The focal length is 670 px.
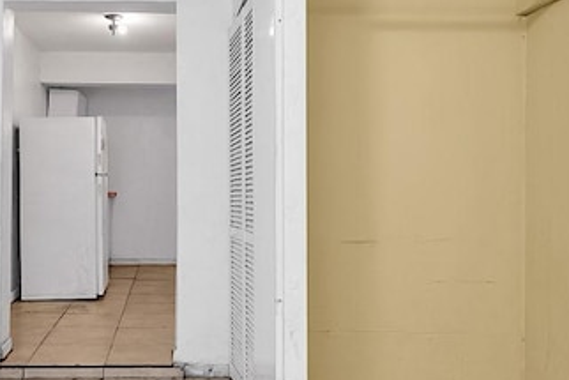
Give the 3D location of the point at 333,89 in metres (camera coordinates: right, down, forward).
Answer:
(0.18, -0.39, 2.70)

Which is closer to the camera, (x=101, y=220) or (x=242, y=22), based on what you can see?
(x=242, y=22)

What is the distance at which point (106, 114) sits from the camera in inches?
339

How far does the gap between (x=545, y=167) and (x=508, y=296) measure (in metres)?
0.52

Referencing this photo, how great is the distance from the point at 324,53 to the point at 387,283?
0.94 m

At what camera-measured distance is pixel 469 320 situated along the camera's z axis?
272cm

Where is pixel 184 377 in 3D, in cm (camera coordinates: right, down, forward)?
(-56, 105, 370)

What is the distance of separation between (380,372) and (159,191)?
20.9ft

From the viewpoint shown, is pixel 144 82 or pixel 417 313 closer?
pixel 417 313

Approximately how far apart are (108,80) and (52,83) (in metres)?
0.65

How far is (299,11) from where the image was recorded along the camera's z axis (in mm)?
2080

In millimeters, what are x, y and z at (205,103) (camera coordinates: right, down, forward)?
(-456, -493, 3860)

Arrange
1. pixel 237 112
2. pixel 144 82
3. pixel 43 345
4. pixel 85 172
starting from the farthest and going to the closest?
pixel 144 82
pixel 85 172
pixel 43 345
pixel 237 112

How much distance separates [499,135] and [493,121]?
6cm

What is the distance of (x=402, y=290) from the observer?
8.88 feet

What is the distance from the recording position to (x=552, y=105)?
2573mm

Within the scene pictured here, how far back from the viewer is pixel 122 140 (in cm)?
867

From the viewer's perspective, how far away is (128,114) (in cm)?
866

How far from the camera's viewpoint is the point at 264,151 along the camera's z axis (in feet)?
7.64

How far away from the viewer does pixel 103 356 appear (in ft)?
12.7

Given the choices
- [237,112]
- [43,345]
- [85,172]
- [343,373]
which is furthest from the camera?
[85,172]

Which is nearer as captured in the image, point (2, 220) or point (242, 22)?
point (242, 22)

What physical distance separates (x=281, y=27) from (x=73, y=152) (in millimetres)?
4245
